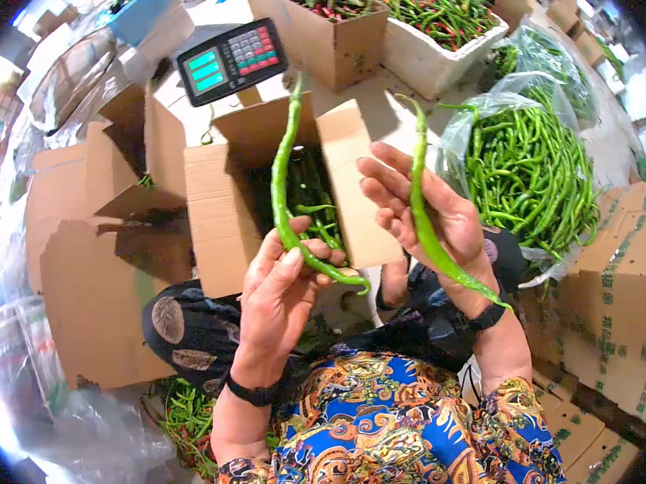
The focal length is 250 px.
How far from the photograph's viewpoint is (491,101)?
0.421 meters

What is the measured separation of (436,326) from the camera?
1.260 feet

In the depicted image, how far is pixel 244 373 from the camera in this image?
22.7 cm

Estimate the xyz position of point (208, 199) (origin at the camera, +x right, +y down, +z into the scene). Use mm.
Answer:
(-201, -75, 399)

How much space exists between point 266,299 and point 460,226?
19.1 centimetres

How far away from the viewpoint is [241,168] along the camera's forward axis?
43.3cm

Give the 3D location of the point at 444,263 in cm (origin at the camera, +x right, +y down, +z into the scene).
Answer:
(11.5, 2.0, 21.5)

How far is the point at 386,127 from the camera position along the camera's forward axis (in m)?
0.713

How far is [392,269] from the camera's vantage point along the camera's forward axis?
0.615 meters

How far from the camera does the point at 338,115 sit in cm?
39.6

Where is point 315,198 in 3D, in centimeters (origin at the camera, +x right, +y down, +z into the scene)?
(-1.7, -9.8, 55.9)

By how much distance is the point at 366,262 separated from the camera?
1.382 ft

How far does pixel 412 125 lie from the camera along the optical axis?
2.332 ft
